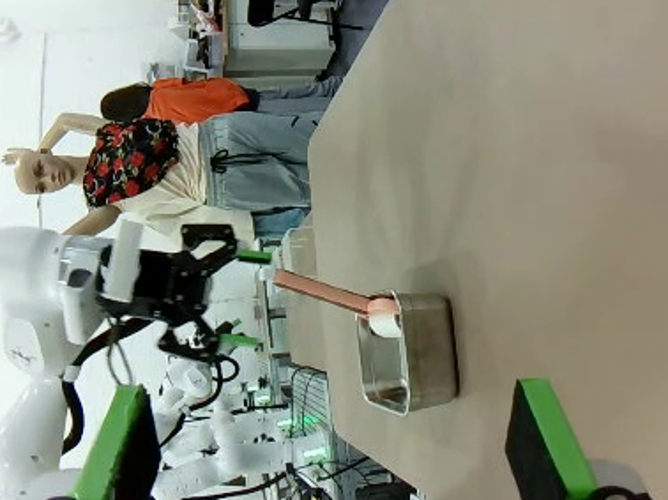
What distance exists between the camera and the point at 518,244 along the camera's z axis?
1.604ft

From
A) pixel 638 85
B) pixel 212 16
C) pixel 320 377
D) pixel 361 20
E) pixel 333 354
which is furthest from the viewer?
pixel 212 16

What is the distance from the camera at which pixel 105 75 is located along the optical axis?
4766mm

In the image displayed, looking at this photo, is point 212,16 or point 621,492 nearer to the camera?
point 621,492

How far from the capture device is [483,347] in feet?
1.839

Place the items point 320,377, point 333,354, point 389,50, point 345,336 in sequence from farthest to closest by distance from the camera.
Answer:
1. point 320,377
2. point 333,354
3. point 345,336
4. point 389,50

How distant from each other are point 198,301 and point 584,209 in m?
0.409

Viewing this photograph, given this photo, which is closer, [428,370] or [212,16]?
[428,370]

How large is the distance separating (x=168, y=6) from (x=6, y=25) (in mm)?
1345

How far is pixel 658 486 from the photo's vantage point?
0.329 metres

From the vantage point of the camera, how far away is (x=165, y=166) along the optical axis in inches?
79.35

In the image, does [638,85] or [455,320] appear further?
[455,320]

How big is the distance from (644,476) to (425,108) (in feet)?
1.422

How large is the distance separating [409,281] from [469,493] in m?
0.254

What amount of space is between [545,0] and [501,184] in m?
0.156

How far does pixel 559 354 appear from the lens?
43.7 cm

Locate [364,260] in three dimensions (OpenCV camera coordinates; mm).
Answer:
(45, 15, 926)

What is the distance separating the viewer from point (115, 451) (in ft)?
0.397

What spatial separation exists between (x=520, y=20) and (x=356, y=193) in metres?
0.514

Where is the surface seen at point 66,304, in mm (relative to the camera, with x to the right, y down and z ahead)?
(-273, 57, 615)

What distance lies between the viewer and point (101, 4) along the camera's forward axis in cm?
448.3

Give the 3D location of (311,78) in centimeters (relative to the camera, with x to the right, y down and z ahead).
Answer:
(-18.6, -142.0, 519.3)

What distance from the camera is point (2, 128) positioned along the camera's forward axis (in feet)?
14.754
